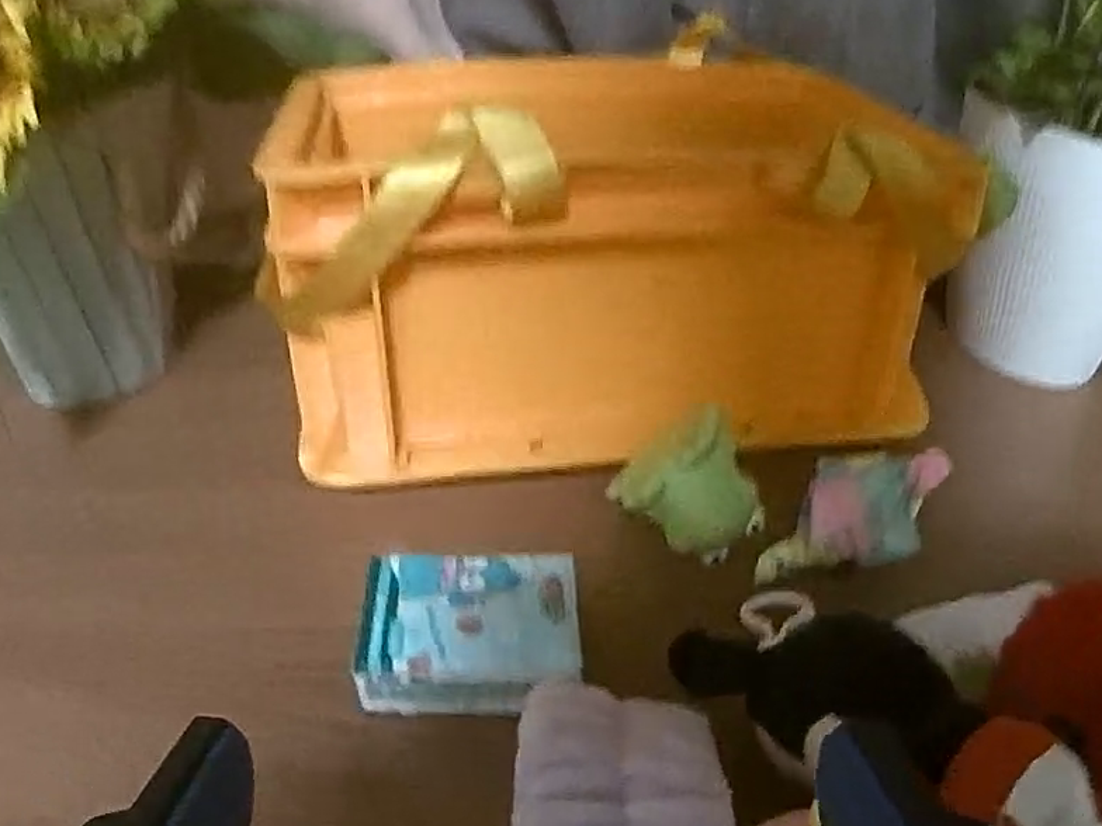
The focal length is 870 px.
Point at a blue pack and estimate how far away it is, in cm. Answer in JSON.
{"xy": [474, 632], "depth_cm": 26.8}
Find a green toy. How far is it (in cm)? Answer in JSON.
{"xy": [692, 485], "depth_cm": 31.4}
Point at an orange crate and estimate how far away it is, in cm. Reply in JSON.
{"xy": [614, 302], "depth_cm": 32.9}
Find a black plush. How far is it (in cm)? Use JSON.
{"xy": [839, 667], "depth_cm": 23.1}
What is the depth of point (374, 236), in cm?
27.8
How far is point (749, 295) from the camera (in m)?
0.34
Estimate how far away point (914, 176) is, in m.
0.28
